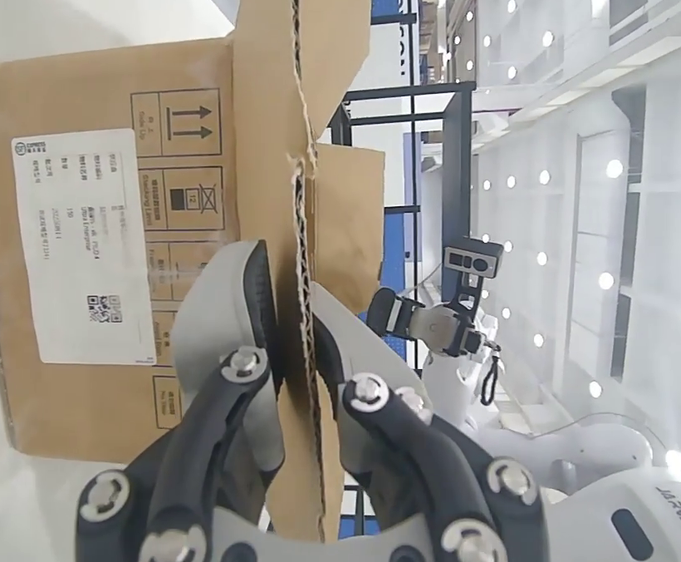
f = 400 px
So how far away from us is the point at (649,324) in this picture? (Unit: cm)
I'd say 492.5 centimetres.
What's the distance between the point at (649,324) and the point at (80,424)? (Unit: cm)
Estimated: 617.6 centimetres.
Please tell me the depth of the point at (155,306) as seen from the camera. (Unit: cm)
About 20.9 centimetres.
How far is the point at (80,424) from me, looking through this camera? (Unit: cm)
Estimated at 22.4 centimetres.
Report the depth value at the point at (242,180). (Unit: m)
Close to 0.169 metres.
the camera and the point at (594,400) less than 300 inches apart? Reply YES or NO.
YES.
